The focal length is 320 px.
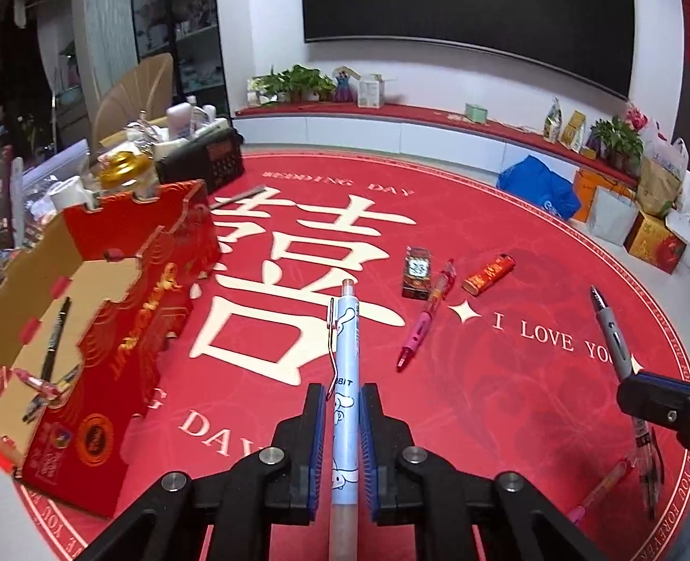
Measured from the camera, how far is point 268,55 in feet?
5.749

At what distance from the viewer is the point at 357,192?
0.445 m

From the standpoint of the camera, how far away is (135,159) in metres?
0.379

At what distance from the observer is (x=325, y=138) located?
1738 mm

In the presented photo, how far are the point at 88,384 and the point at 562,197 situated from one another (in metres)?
1.614

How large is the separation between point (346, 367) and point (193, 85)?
2491 millimetres

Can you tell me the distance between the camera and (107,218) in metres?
0.305

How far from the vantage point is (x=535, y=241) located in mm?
358

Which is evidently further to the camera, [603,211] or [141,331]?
[603,211]

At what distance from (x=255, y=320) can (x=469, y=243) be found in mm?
248

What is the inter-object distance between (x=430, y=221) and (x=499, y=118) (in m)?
1.666

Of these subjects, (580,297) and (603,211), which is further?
(603,211)

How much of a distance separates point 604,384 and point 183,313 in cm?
38.0

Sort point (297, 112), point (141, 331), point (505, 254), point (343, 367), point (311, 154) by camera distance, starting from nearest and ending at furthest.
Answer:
point (343, 367) → point (141, 331) → point (505, 254) → point (311, 154) → point (297, 112)

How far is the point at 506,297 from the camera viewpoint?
0.279 m

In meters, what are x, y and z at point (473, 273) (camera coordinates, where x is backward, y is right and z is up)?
(-0.306, 0.130, 0.009)

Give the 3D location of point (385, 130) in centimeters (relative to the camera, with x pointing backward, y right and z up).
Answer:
(-158.6, 21.5, 81.3)

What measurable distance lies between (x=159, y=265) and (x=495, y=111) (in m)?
1.926

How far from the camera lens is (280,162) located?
56.0 centimetres

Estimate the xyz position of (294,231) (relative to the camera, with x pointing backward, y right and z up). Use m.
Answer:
(-0.366, -0.058, 0.057)

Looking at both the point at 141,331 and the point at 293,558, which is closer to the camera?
the point at 293,558

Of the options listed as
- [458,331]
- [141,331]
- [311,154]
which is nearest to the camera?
[141,331]

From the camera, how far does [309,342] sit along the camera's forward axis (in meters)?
0.243
